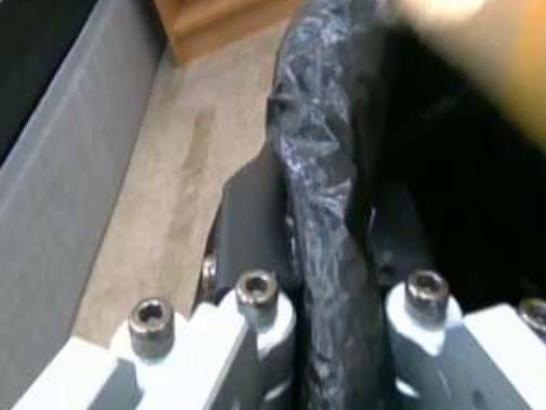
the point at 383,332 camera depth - 9.3 cm
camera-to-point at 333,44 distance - 11.2 cm
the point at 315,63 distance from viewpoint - 11.2 cm
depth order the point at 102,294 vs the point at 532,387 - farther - the point at 102,294
